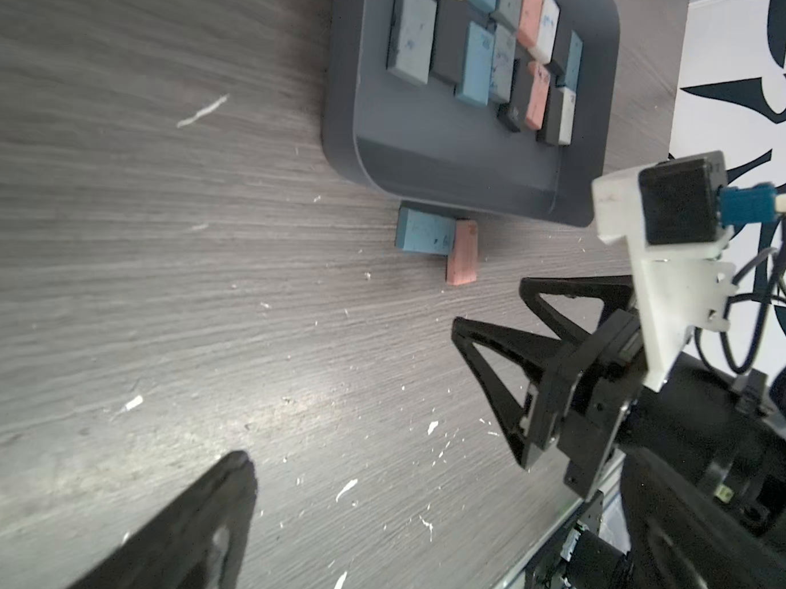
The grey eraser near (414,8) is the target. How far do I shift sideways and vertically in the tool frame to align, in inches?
It's 0.3 in to the left and 4.3 in up in the gripper's frame.
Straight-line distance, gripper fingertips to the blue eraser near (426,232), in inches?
Around 6.6 in to the blue eraser near (426,232).
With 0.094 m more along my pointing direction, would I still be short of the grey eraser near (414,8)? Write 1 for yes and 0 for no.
1
